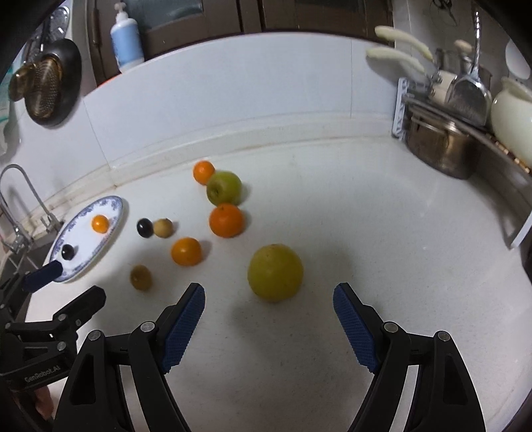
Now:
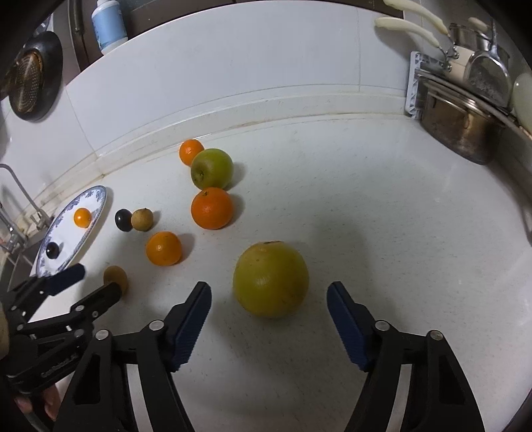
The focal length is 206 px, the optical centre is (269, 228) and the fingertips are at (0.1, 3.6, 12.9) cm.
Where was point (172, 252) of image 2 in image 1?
[194, 254]
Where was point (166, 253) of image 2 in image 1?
[190, 255]
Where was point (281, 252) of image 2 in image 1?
[284, 250]
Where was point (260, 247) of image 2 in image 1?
[268, 247]
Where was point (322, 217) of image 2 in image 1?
[317, 228]
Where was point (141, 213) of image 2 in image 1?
[163, 222]
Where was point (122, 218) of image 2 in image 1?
[144, 226]
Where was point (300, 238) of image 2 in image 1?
[299, 244]
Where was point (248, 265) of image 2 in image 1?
[260, 260]
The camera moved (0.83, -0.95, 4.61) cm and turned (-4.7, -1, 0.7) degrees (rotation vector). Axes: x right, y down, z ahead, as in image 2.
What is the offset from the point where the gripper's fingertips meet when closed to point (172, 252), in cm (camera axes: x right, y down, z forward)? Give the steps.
Same point in image 1: (194, 254)
Lens distortion: too large to triangulate
Estimated depth ≈ 15.8 cm
Right of the camera ≈ -8.1 cm
Down from the camera ≈ 2.0 cm
Offset = (right, down, depth) − fingertips = (-8.1, 2.0, 15.8) − (0.1, 3.6, 12.9) = (-8.2, -1.6, 2.9) cm
Is that point where the fingertips would close? no
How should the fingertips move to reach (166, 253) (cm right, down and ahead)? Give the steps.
Same point in image 1: (190, 255)
Lens distortion: too large to triangulate
Estimated depth ≈ 15.6 cm
Right of the camera ≈ -8.6 cm
Down from the camera ≈ 2.1 cm
Offset = (right, down, depth) − fingertips = (-8.6, 2.1, 15.6) − (0.1, 3.6, 12.9) = (-8.7, -1.5, 2.7) cm
Is that point where the fingertips would close? no
